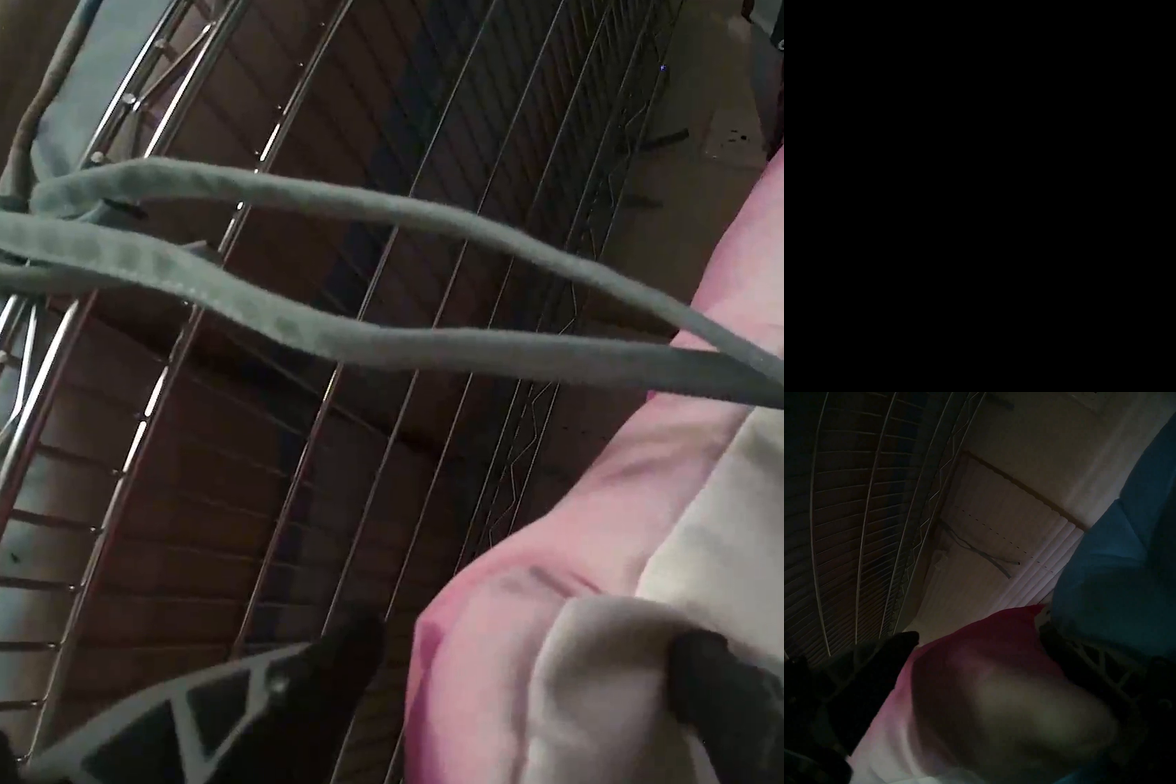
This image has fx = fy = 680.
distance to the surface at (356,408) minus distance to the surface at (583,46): -15.4 centimeters
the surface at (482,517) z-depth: 55.9 centimeters
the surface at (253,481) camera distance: 29.8 centimeters
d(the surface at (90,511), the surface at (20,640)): 4.5 centimeters
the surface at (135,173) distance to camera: 16.6 centimeters
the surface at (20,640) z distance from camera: 21.0 centimeters
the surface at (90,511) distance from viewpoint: 22.5 centimeters
